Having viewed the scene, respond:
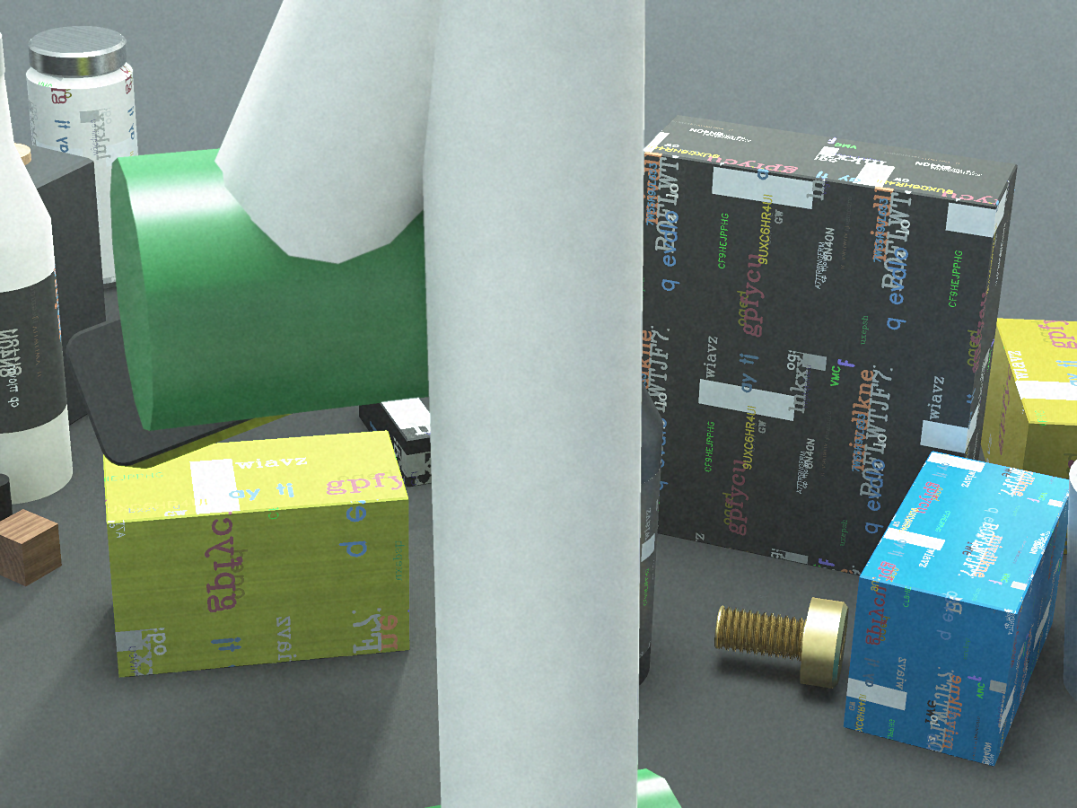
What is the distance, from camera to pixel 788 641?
0.931m

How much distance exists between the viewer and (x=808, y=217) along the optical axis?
95.3 centimetres

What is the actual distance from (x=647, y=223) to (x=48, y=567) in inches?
12.76

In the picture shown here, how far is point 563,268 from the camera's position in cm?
51.8

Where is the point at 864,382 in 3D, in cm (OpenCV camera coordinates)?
(14.9, -1.0, 97.7)

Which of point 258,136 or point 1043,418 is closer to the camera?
point 258,136

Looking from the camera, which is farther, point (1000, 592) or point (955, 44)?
point (955, 44)

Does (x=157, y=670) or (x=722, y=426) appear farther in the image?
(x=722, y=426)

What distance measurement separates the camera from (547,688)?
0.559 m

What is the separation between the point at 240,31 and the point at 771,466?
76.8 cm

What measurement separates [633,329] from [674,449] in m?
0.493

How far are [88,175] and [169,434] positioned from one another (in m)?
0.430

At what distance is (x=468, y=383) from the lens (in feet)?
1.752

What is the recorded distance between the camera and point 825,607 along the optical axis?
0.926 metres

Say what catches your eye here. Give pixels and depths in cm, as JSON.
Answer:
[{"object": "bolt", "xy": [792, 638], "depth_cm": 92.9}, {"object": "cube", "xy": [28, 547], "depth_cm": 99.0}]

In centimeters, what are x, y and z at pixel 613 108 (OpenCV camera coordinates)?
(1.8, -7.1, 51.0)

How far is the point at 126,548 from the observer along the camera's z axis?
0.903 m

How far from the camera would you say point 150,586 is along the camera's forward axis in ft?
2.998
